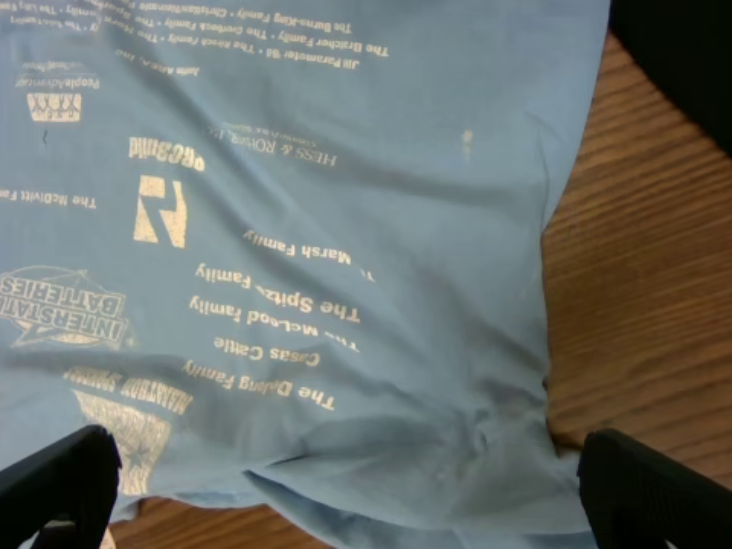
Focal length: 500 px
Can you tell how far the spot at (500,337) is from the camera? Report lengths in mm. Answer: 258 millimetres.
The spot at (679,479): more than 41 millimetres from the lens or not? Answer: Yes.
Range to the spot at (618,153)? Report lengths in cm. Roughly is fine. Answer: 23 centimetres.
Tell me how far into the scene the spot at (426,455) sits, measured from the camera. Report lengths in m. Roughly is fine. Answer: 0.28 metres.
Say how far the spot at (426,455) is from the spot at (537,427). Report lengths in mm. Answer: 62 millimetres.
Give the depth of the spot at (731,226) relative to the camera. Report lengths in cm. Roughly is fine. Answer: 23 centimetres.
